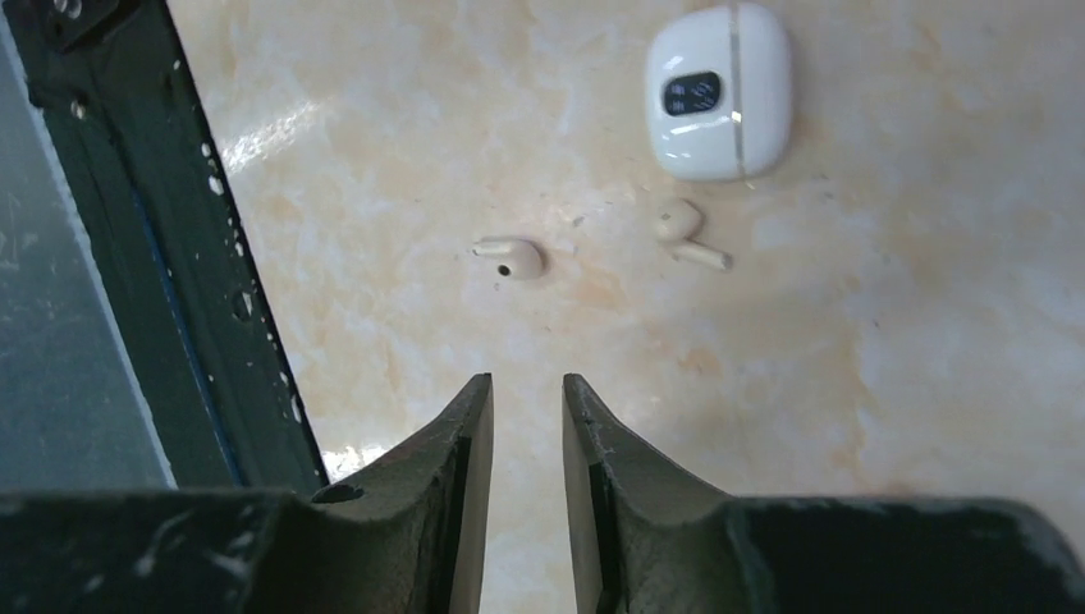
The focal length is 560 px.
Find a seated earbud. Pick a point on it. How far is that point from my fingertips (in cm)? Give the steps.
Where the fingertips would meet: at (528, 387), depth ≈ 14.9 cm
Seated earbud: at (676, 224), depth ≈ 19.5 cm
Ahead = object depth − fingertip depth = 19.5 − 14.9 = 4.6 cm
Right of the fingertips ≈ 5.1 cm
Down from the fingertips ≈ -5.1 cm
Total distance = √(ahead² + right² + down²) = √(4.6² + 5.1² + (-5.1)²) = 8.6 cm
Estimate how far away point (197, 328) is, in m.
0.313
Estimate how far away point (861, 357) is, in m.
0.191
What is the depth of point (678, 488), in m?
0.076
